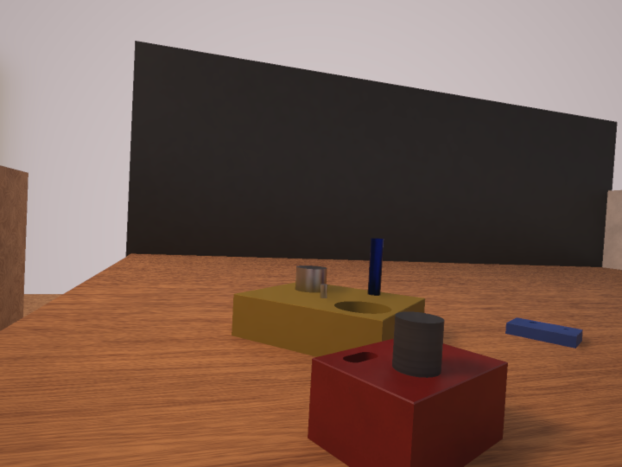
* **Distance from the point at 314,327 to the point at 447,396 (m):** 0.155
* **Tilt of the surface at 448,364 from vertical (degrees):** 90
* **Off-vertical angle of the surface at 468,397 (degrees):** 0
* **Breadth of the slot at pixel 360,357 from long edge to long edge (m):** 0.010
